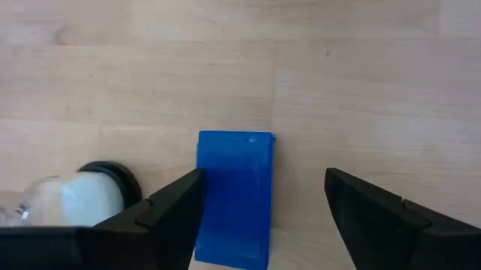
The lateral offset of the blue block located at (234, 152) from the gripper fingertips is 1.3 cm left.
